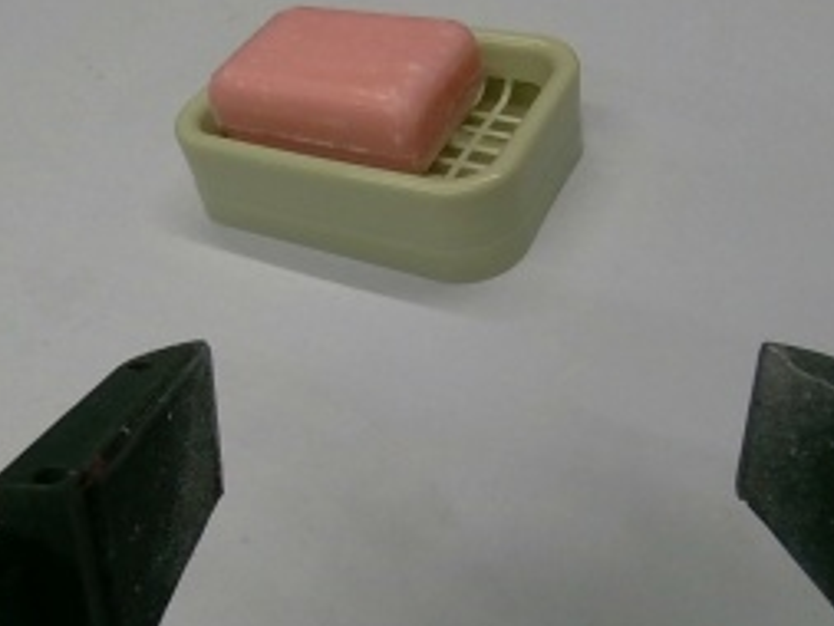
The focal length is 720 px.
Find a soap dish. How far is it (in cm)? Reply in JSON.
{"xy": [443, 222], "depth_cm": 20.1}
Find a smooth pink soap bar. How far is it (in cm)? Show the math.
Pixel: (347, 87)
Edges: (218, 69), (473, 101)
Size in the image = √((473 − 218)² + (101 − 69)²) = 257 px
True size ≈ 8.2 cm
Distance from the camera = focal length × true size / size in the image = 720 × 8.2 / 257 = 23.0 cm
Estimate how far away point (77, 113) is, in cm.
31.7
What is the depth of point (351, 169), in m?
0.207
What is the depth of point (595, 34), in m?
0.291
